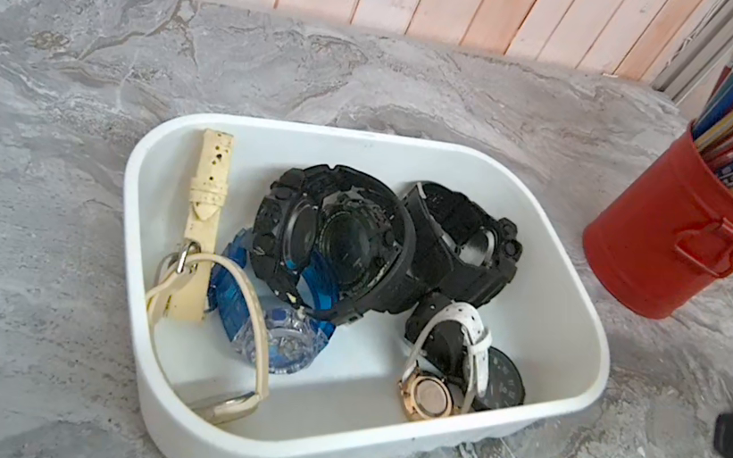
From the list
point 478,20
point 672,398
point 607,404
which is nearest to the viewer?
point 607,404

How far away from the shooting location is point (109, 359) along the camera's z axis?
0.275 meters

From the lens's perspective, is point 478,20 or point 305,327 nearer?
point 305,327

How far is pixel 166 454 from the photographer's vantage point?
0.250 m

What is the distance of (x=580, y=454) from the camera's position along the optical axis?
1.161 ft

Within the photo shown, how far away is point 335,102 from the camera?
0.451m

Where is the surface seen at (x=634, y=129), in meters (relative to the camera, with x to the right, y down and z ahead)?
(0.288, -0.101, 0.639)

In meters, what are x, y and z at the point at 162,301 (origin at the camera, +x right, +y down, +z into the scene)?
(-0.091, 0.030, 0.272)

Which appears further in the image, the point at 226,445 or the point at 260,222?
the point at 260,222

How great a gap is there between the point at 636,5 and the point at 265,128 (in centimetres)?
52.3

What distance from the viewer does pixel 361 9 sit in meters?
0.542

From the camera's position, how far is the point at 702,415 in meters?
0.418

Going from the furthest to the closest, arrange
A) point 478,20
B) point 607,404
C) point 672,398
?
point 478,20 > point 672,398 > point 607,404

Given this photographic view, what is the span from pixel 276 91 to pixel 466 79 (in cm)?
20.0

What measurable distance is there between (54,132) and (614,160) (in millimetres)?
485

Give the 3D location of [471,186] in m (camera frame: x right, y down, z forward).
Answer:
(0.067, -0.025, 0.377)

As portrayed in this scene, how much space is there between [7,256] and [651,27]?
68.2 cm

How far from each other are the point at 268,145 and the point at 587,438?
0.249 metres

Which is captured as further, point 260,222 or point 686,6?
point 686,6

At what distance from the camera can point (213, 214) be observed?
0.281 meters

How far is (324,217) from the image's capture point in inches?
12.82

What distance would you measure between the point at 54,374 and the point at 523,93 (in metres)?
0.467

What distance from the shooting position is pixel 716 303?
1.671 feet
